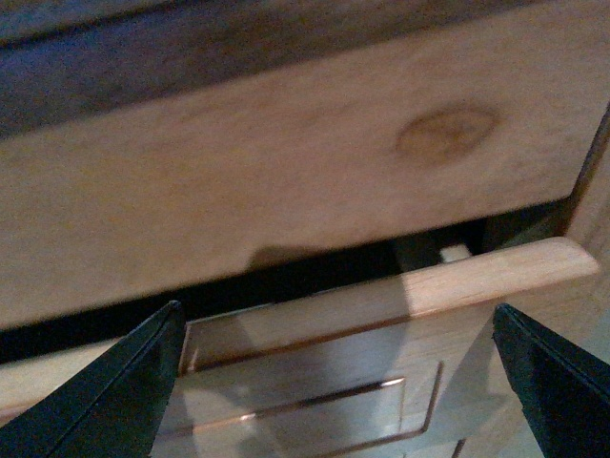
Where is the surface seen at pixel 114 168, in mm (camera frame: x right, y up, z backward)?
(-40, 14, -79)

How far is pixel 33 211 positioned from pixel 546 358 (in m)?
0.116

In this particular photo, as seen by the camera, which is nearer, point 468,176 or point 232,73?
point 232,73

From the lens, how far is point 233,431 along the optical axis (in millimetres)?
120

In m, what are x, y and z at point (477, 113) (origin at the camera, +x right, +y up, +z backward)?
(0.038, 0.027, -0.083)

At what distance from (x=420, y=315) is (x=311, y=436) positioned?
67mm

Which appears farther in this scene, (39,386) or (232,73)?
(39,386)

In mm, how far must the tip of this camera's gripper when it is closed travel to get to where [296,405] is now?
37

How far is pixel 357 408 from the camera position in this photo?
0.407 feet

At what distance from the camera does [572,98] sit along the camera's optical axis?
8.5 centimetres

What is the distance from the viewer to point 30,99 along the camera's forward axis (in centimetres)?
6.8

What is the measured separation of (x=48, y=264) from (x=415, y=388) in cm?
11.1

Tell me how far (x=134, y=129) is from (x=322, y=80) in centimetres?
3.8

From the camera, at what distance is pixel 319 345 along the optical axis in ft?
0.326

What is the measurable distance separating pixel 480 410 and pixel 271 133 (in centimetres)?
12.9

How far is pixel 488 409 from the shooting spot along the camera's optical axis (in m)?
0.141

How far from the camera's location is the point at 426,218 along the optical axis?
0.330 ft

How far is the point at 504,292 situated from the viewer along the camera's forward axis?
0.324 feet

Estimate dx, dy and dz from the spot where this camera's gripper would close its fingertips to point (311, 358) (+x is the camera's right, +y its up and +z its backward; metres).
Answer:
(-0.006, -0.011, -0.002)

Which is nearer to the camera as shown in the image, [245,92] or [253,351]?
[245,92]

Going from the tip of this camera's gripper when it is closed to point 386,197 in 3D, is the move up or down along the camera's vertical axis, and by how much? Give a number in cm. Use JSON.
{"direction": "up", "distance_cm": 3.2}

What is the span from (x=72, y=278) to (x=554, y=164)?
12.7cm

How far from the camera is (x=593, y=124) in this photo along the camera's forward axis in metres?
0.090

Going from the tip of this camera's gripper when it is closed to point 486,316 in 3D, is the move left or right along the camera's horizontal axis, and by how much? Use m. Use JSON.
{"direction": "right", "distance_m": 0.042}

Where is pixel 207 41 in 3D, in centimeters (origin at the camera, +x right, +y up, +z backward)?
(-1.7, 3.3, -6.5)
